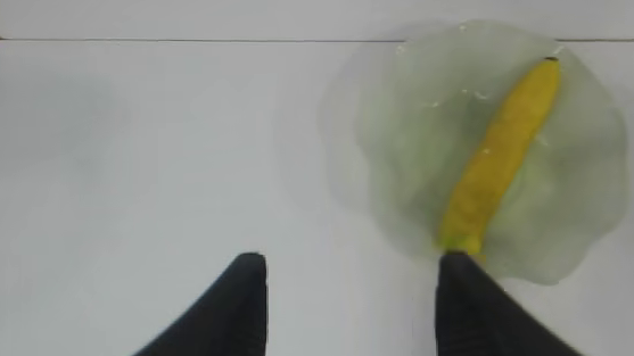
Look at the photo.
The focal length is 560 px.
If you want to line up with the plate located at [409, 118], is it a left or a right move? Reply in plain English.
The side of the gripper that the plate located at [409, 118] is on is the right.
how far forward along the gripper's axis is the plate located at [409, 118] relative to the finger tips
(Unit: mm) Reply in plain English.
The approach depth from the fingertips to the plate located at [409, 118] is about 361 mm.
